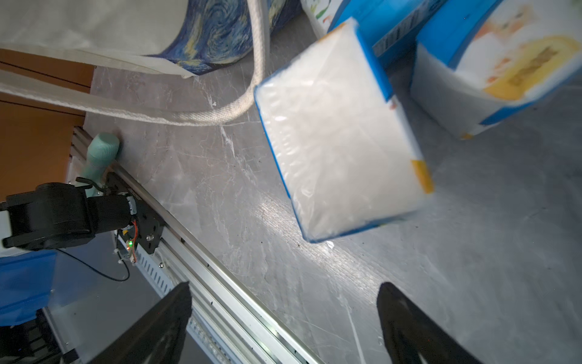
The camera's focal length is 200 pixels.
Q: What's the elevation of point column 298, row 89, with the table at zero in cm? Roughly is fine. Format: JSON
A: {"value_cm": 13}
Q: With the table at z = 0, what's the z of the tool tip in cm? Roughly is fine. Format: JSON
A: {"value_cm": 15}
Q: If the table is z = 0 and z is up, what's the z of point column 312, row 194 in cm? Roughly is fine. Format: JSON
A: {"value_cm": 13}
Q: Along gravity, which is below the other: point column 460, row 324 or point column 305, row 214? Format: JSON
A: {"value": "point column 460, row 324"}
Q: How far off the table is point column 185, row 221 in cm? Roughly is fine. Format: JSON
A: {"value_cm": 0}
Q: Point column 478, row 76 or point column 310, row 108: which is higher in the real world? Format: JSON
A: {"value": "point column 310, row 108"}
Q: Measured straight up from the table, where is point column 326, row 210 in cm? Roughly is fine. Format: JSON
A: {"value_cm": 13}
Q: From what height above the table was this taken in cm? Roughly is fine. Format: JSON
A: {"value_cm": 23}
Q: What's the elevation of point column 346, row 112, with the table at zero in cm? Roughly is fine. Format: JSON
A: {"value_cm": 13}
